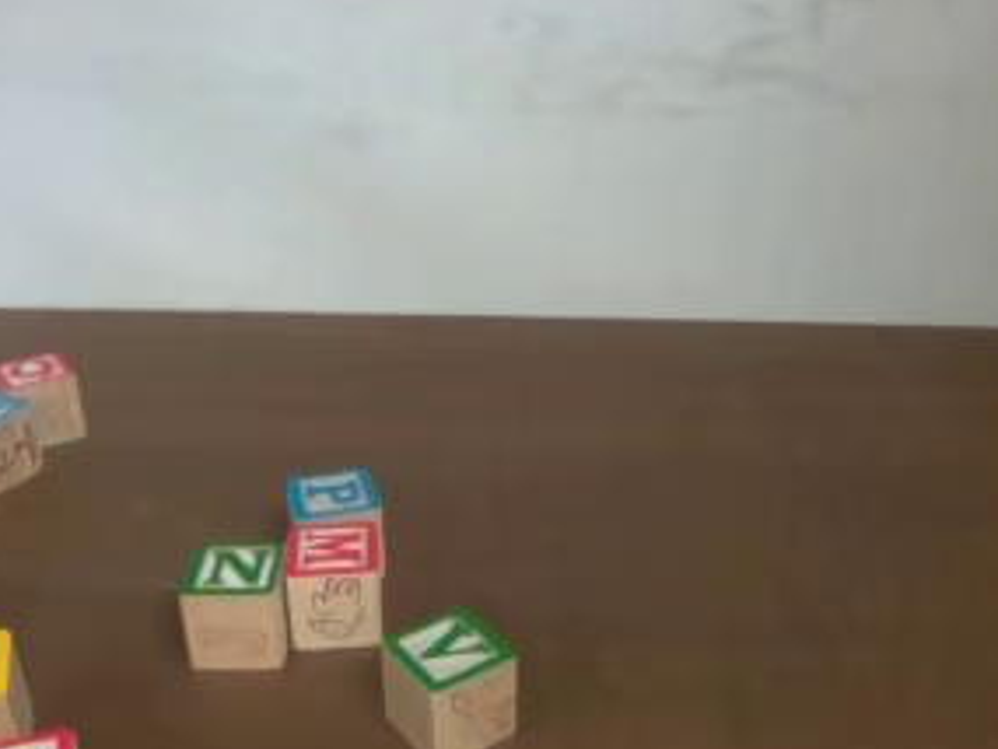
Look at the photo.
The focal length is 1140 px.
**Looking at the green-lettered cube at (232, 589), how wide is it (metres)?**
0.031 m

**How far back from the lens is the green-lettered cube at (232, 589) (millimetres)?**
361 mm

